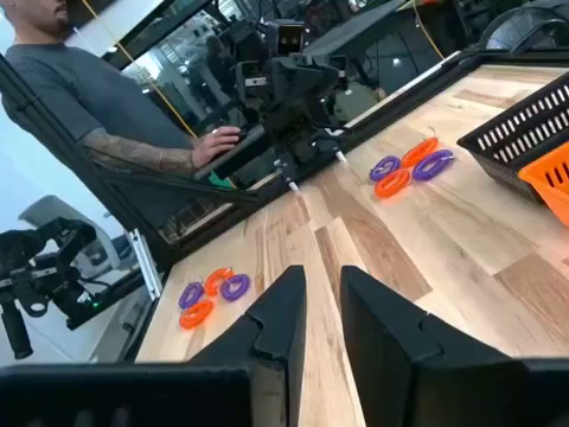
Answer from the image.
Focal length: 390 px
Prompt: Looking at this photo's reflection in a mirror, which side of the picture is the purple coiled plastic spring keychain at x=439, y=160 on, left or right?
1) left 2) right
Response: 1)

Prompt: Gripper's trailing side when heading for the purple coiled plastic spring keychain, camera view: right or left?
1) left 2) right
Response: 1)

